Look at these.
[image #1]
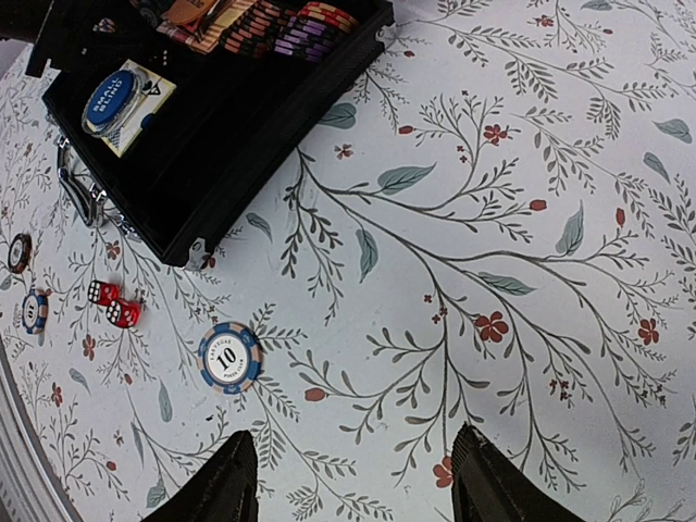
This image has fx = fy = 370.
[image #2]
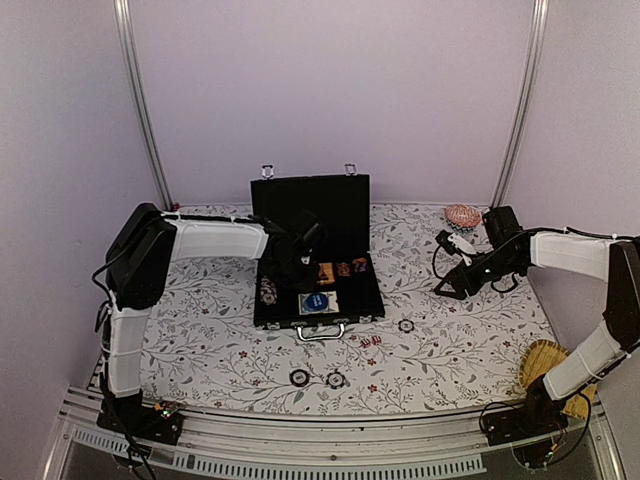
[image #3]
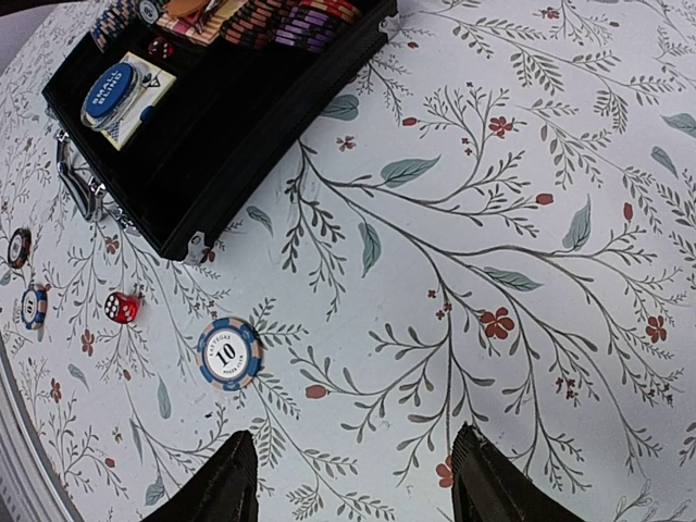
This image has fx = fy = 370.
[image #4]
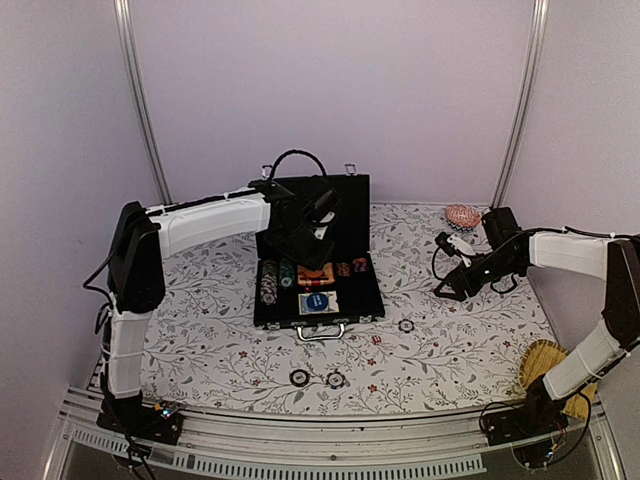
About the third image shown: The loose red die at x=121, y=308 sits 18 centimeters from the gripper's fingertips.
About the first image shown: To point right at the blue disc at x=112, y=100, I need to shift 18 centimeters to the left and 10 centimeters up.
